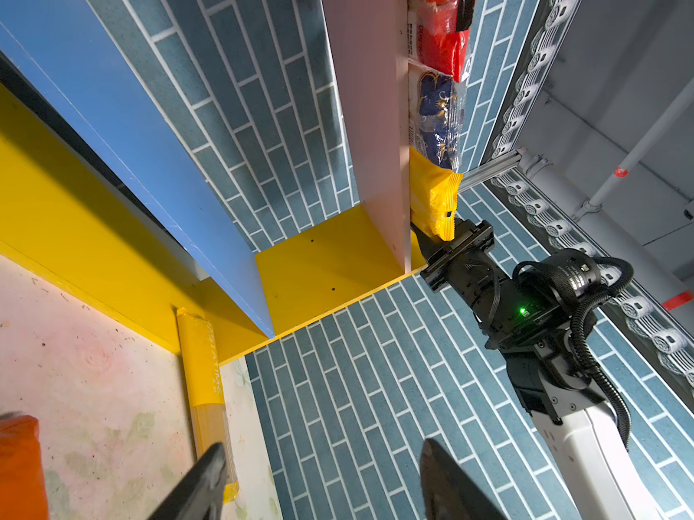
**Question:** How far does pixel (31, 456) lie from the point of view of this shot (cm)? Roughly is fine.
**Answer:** approx. 17 centimetres

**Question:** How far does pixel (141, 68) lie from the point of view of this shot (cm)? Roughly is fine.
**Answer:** approx. 41 centimetres

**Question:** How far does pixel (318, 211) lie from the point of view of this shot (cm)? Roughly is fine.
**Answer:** approx. 80 centimetres

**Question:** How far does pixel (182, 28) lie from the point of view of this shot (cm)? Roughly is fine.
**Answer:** approx. 40 centimetres

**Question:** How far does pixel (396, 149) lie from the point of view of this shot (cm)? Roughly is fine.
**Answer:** approx. 36 centimetres

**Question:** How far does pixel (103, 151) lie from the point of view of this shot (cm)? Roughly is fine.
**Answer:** approx. 23 centimetres

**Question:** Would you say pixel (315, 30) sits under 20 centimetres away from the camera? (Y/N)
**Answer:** N

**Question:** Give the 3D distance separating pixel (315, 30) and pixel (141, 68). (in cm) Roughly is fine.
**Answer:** approx. 26 centimetres

